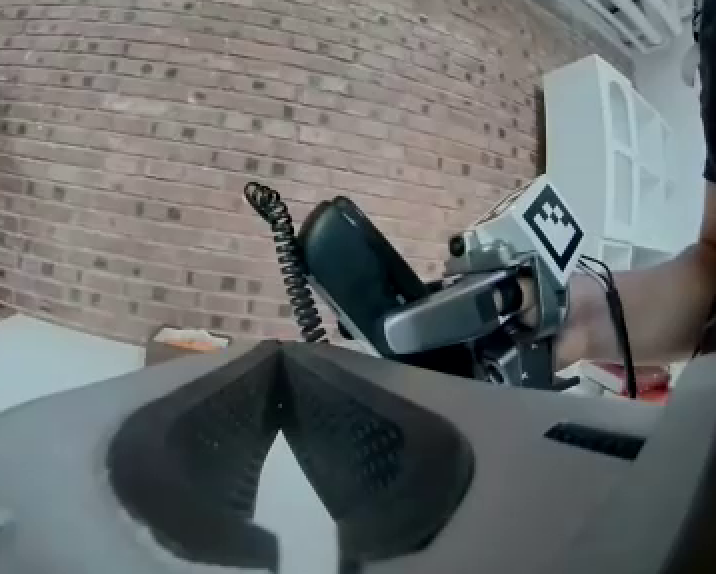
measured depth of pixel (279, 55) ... 0.705 m
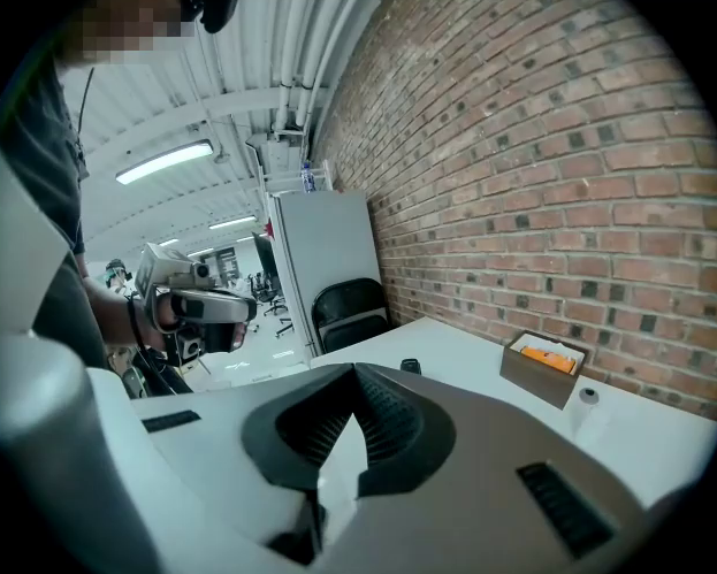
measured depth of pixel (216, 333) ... 0.190 m
